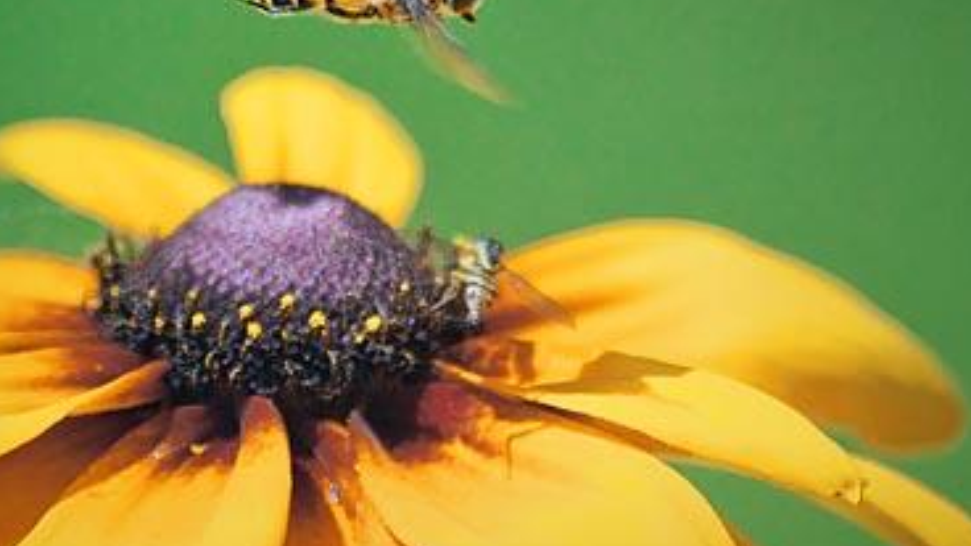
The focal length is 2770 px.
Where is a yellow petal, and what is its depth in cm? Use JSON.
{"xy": [745, 323], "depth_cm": 12.4}
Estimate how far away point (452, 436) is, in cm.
11.5
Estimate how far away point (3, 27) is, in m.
0.136
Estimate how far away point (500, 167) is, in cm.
14.9
